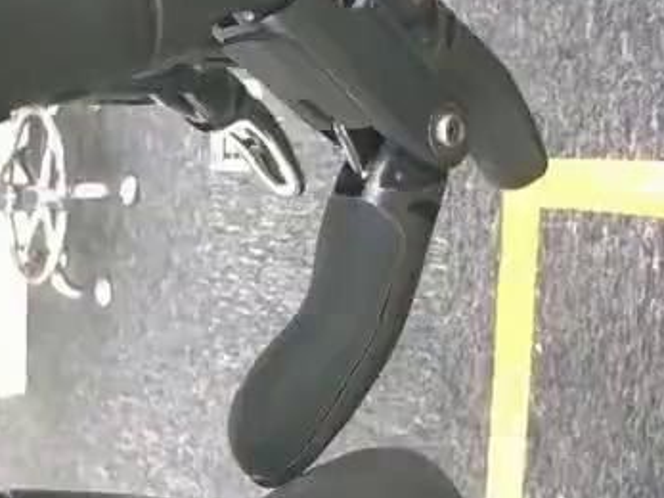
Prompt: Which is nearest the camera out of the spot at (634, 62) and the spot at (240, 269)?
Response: From the camera's viewpoint, the closer of the spot at (634, 62) and the spot at (240, 269) is the spot at (634, 62).

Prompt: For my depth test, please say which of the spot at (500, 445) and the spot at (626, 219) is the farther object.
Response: Of the spot at (500, 445) and the spot at (626, 219), the one sitting further away is the spot at (500, 445).

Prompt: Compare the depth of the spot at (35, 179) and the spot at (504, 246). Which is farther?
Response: From the camera's viewpoint, the farther of the spot at (35, 179) and the spot at (504, 246) is the spot at (35, 179).

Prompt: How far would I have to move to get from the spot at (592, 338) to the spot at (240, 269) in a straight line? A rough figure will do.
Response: The real-world distance between the spot at (592, 338) and the spot at (240, 269) is approximately 543 millimeters.

